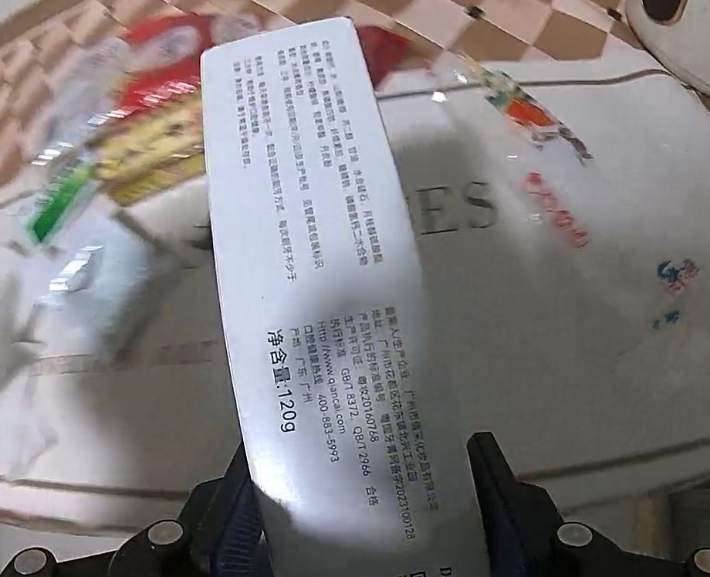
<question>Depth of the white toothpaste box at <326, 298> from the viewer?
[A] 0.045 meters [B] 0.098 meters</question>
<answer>[B] 0.098 meters</answer>
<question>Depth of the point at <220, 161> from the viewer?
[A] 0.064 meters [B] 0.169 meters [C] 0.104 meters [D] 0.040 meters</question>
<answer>[C] 0.104 meters</answer>
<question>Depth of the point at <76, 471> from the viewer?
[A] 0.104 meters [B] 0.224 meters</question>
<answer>[B] 0.224 meters</answer>
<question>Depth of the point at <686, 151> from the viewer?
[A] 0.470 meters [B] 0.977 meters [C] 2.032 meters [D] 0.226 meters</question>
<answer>[D] 0.226 meters</answer>
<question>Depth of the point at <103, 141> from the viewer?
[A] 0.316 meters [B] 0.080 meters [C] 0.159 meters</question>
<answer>[A] 0.316 meters</answer>
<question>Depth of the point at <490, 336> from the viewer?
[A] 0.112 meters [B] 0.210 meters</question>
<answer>[B] 0.210 meters</answer>
